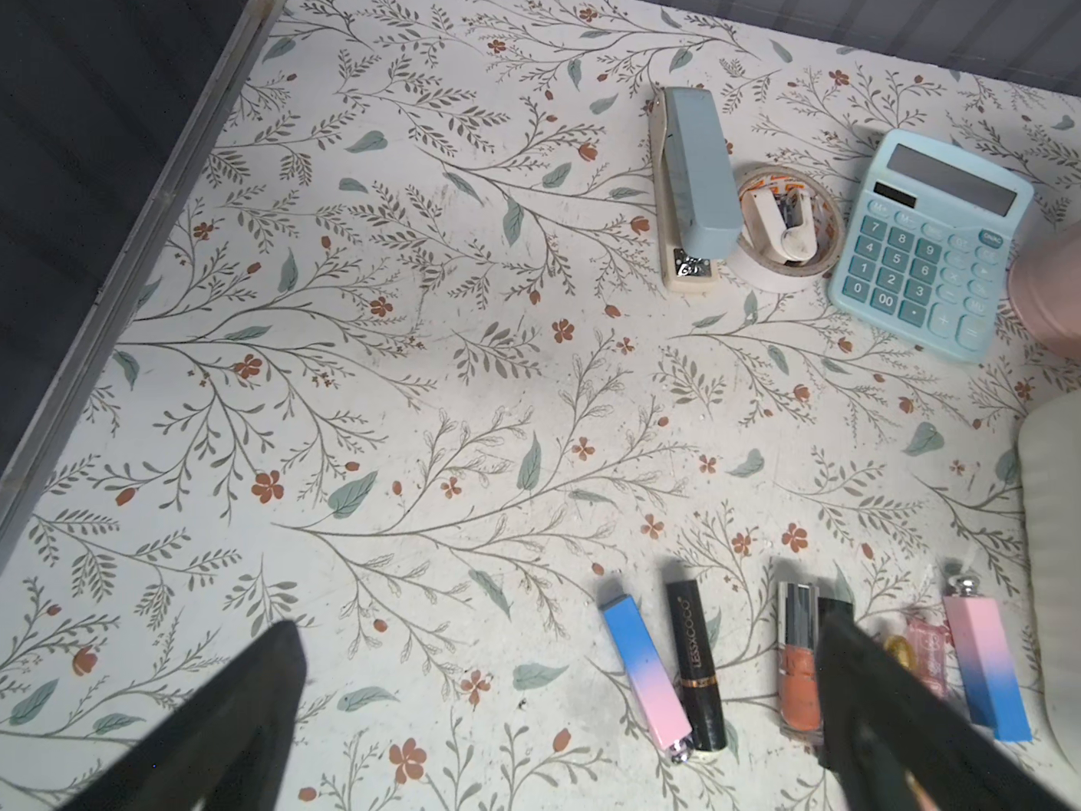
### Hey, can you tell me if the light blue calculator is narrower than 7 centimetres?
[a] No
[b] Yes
a

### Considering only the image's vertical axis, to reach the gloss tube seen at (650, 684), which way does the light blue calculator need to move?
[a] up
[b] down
b

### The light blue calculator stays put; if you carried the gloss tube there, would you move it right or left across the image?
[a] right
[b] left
a

